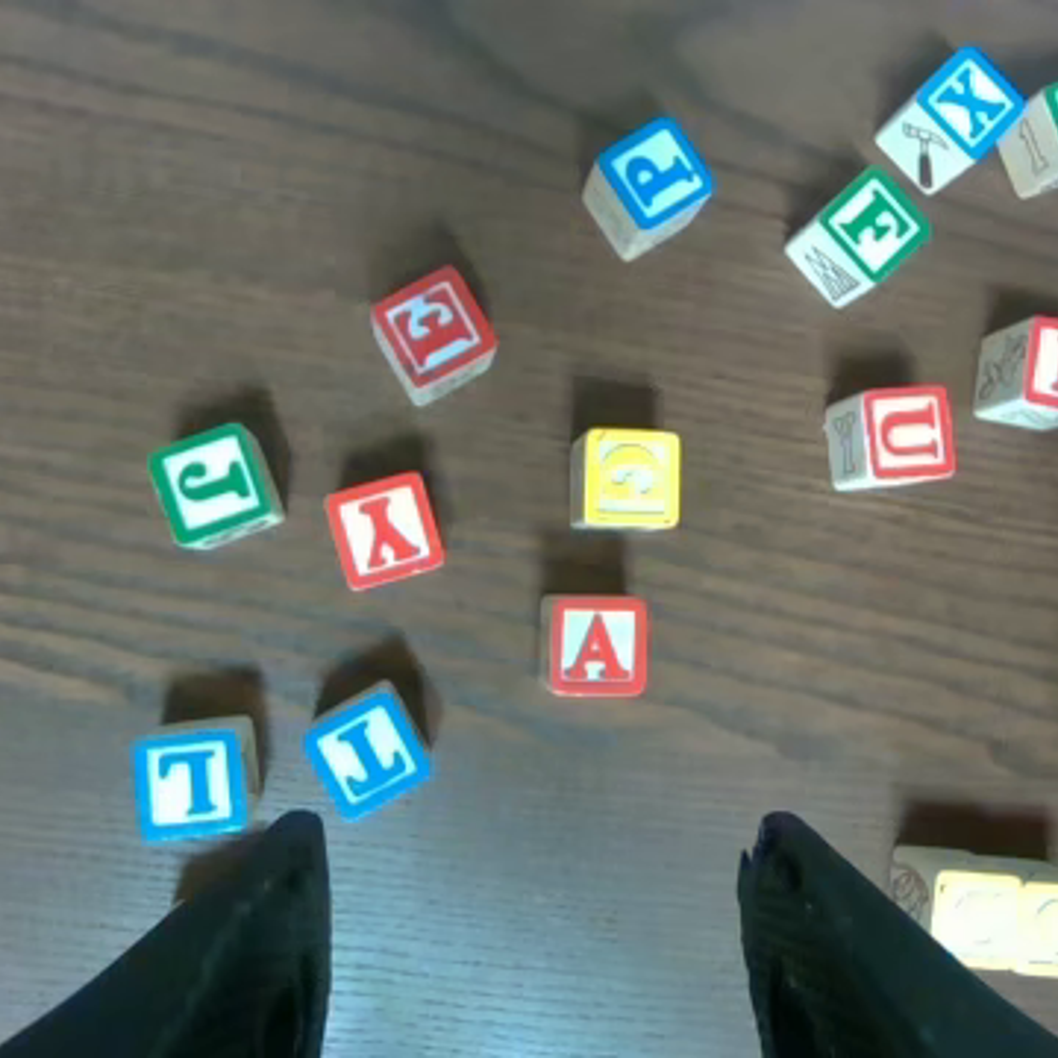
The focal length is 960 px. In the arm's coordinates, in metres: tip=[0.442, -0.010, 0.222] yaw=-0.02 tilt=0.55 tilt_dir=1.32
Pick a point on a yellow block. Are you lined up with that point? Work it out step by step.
Yellow block: pixel (630, 456)
Spot straight below the gripper: (431, 683)
Gap right in the picture ≈ 0.060 m
Gap up in the picture ≈ 0.072 m
Picture right, in the arm's axes = (cos(yaw), sin(yaw)) = (cos(-0.02), sin(-0.02)) = (1.000, -0.020)
Picture up, in the arm's axes = (-sin(yaw), cos(yaw)) = (0.020, 1.000)
Move = gap right × picture right + gap up × picture up = 0.060 × (1.000, -0.020) + 0.072 × (0.020, 1.000) = (0.061, 0.071) m
New position = tip + move = (0.442, -0.010) + (0.061, 0.071) = (0.503, 0.061) m
Length of the move = √(0.061² + 0.071²) = 0.094 m
Lined up (within 0.02 m)? 0.094 ≥ 0.02, so no
